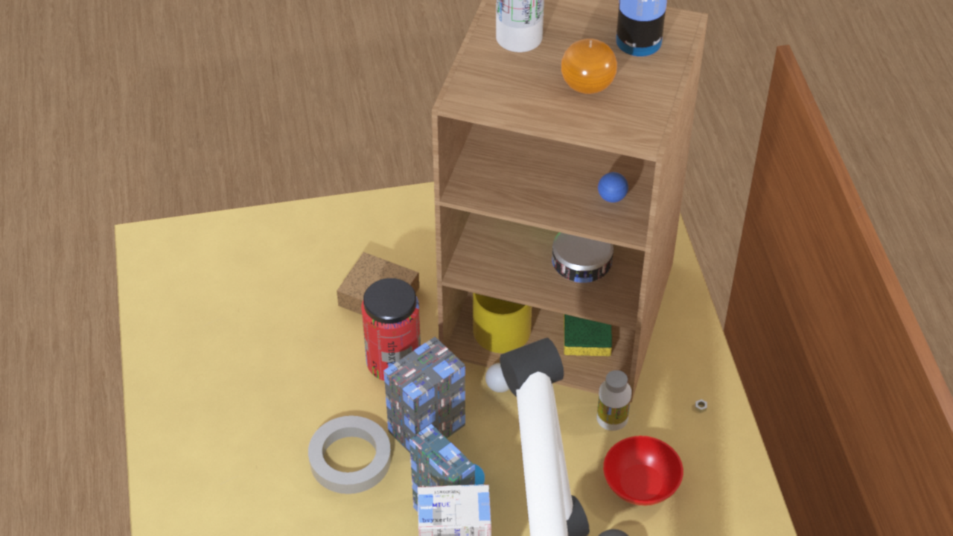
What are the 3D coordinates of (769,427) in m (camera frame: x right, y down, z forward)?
(0.523, 0.285, 2.876)

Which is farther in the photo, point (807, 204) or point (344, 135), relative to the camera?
point (344, 135)

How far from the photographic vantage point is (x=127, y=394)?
233.6 centimetres

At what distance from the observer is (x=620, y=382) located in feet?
7.330

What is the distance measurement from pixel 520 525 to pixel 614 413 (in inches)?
8.24

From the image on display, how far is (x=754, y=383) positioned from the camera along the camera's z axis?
2.930m

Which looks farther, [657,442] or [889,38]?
[889,38]

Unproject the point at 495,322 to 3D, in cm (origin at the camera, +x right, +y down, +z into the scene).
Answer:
(2.7, 7.9, 232.2)

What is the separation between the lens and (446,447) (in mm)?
2077

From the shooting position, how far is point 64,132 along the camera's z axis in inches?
150.46

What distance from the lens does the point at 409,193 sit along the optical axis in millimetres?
2593

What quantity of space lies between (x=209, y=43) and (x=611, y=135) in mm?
2252

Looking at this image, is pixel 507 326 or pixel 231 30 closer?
pixel 507 326

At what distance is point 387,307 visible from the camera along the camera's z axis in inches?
88.46

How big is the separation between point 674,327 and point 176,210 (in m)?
1.598

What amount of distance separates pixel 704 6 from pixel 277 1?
1093mm

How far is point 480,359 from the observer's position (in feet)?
7.769
